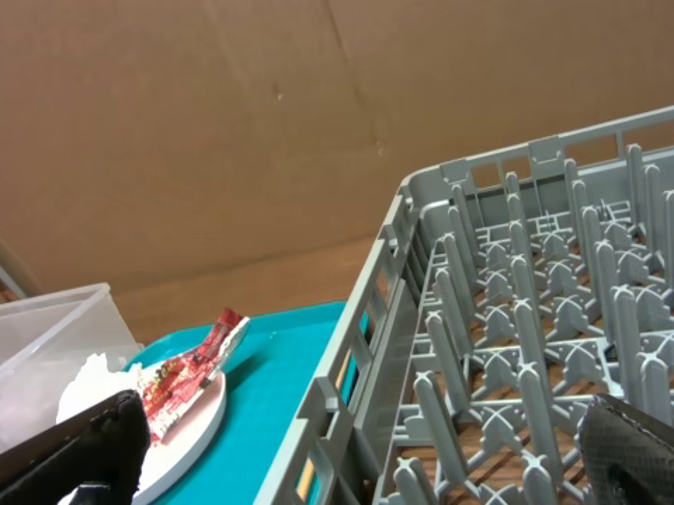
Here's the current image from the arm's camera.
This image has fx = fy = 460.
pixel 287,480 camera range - 201mm.
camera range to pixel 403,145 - 580mm.
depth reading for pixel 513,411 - 271mm.
